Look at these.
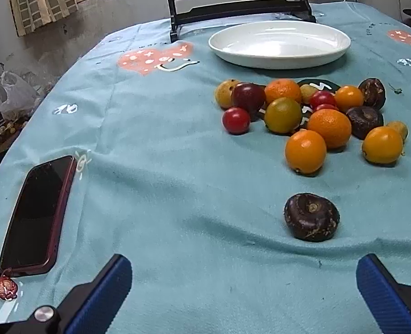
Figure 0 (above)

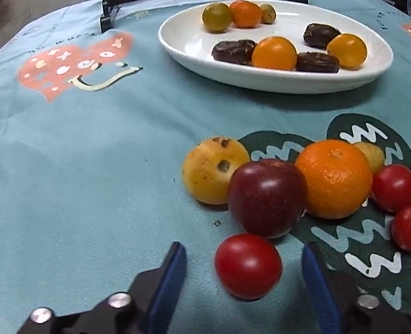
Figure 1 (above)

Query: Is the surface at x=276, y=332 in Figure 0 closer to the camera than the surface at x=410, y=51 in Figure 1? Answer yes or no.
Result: Yes
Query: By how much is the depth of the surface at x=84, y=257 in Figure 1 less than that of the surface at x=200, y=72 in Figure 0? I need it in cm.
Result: 29.8 cm
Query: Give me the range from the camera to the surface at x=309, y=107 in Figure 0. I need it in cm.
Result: 32.6 cm
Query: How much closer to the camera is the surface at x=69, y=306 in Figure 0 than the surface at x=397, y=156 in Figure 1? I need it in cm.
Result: 10.1 cm
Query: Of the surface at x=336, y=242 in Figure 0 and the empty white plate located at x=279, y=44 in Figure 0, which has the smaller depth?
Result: The surface at x=336, y=242 in Figure 0
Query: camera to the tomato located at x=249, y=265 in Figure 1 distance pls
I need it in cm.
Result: 11.0 cm
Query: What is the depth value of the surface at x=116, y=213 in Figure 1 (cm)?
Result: 15.8 cm
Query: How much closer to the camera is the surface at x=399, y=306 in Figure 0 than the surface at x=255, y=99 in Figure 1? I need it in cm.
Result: 16.1 cm
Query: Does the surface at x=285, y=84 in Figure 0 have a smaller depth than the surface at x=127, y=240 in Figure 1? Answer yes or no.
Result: No
